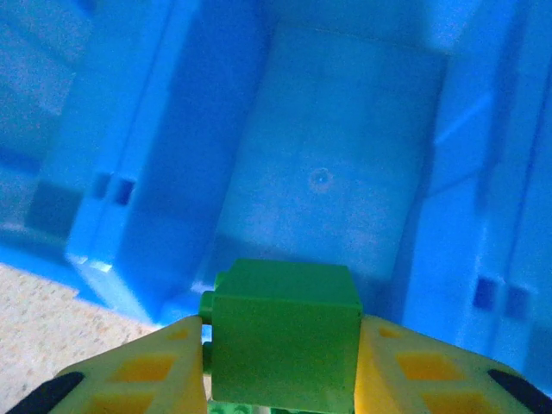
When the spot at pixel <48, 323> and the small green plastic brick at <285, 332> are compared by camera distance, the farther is the spot at pixel <48, 323>.
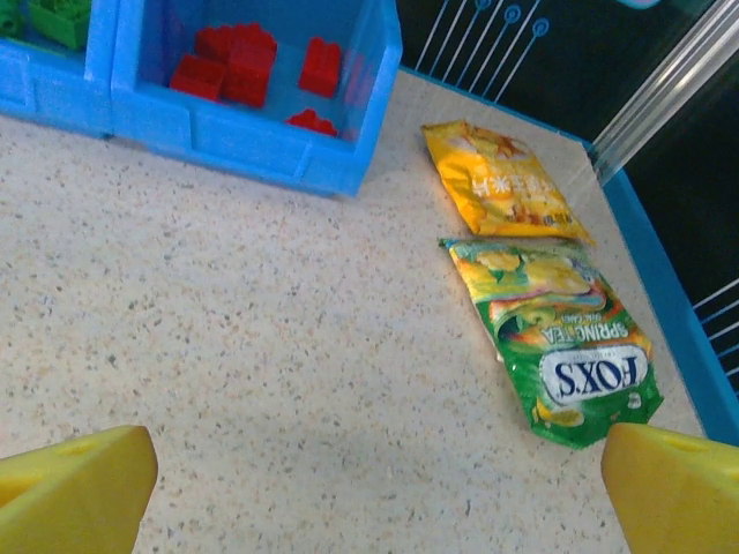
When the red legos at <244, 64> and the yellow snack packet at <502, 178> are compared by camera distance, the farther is the yellow snack packet.
